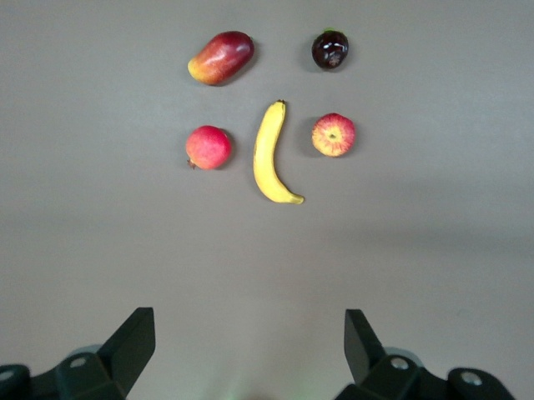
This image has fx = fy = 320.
Does the hand's line of travel pass the banana at a distance of 3.8 cm or less? True or false?
false
Is the apple at pixel [335, 131] right of the gripper or left of it?
right
I'd like the distance from the camera to the banana.
59.0 cm
